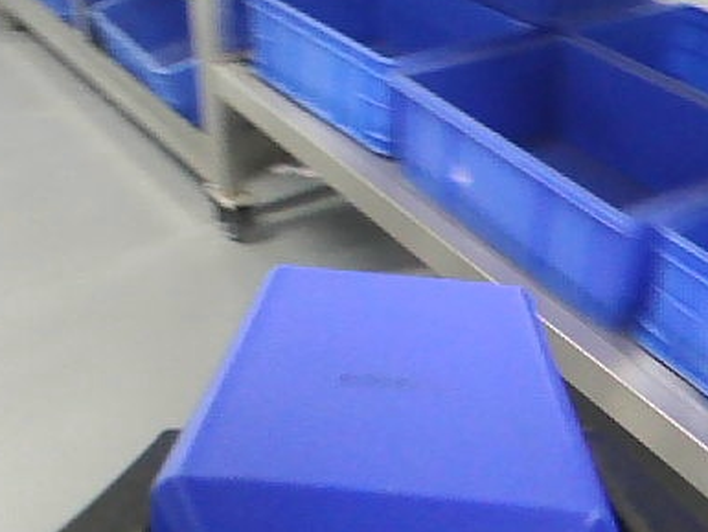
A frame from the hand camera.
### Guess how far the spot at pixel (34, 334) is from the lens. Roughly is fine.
roughly 1.7 m

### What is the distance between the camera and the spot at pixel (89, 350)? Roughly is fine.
roughly 1.6 m

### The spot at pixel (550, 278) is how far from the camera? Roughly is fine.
roughly 1.1 m

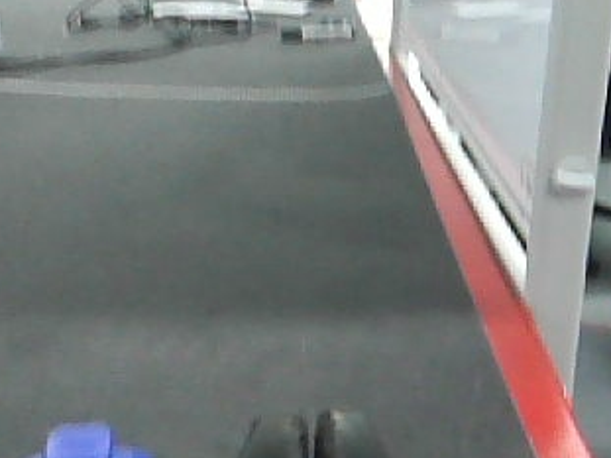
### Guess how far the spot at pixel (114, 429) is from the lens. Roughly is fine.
roughly 0.5 m

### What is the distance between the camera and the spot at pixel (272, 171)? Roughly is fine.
roughly 1.0 m

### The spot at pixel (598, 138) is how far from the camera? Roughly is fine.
roughly 0.6 m

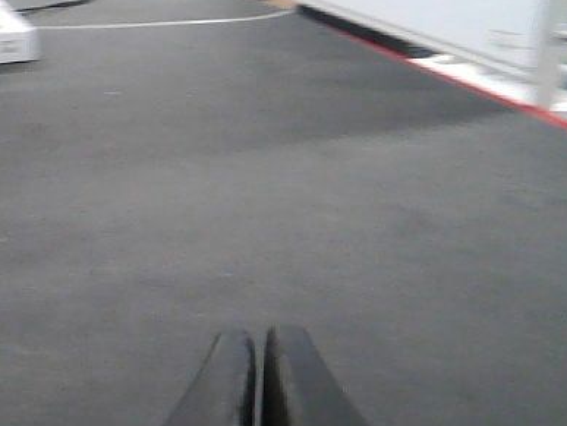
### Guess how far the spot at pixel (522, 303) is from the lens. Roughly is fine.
roughly 0.5 m

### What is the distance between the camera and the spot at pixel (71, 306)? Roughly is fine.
roughly 0.5 m

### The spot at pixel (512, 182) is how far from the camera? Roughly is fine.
roughly 0.7 m

